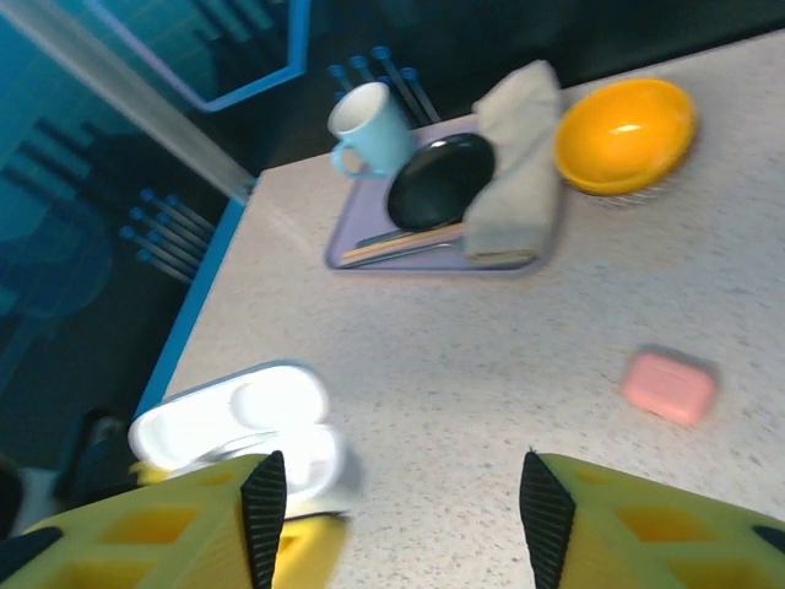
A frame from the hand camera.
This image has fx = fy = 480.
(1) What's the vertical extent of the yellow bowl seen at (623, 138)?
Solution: 0.078 meters.
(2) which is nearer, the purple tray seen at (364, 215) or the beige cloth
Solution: The beige cloth.
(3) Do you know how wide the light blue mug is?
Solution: 0.093 meters.
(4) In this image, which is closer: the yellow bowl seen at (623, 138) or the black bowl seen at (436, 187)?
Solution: The yellow bowl.
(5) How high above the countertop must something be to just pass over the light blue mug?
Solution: 0.107 meters.
